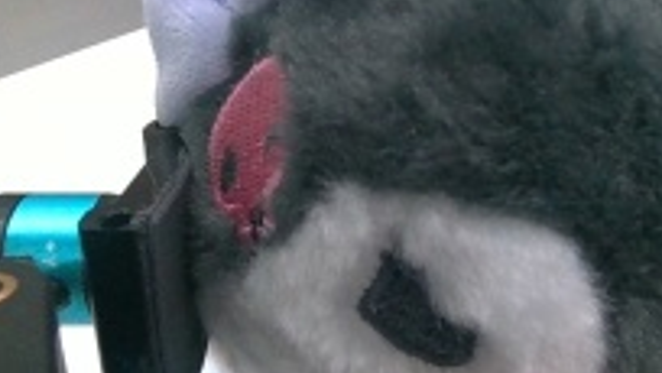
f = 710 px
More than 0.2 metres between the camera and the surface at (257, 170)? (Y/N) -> N.
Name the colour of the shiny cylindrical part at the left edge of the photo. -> Bright turquoise blue
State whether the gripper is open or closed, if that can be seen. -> Can't tell from this view
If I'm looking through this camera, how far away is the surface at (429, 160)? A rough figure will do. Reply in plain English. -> 0.07 metres.
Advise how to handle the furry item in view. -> Grip it gently but firmly, since its soft body will squash under pressure.
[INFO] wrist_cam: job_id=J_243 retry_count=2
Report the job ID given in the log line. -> J_243
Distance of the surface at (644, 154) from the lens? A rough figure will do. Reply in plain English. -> I'd say 0.07 metres.
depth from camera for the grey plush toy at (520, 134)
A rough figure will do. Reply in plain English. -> Around 0.07 metres.
